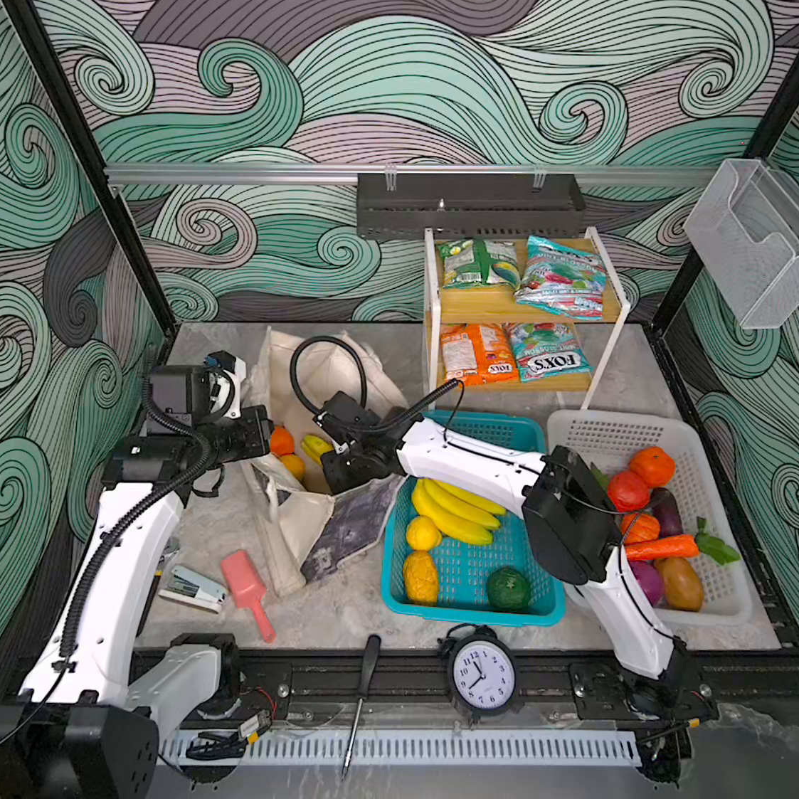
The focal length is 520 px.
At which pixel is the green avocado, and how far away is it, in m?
(508, 590), 0.791 m
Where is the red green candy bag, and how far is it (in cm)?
(559, 279), 78.4 cm
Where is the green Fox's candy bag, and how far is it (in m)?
(541, 350), 0.933 m
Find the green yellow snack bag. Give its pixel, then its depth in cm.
(473, 261), 79.8 cm
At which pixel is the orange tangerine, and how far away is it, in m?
(654, 467), 0.925 m
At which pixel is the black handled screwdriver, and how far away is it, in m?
(374, 642), 0.780 m
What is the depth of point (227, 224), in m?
1.073
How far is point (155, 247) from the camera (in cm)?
111.1
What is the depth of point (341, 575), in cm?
86.1
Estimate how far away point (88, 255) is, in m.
0.959
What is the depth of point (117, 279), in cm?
105.7
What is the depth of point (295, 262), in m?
1.149
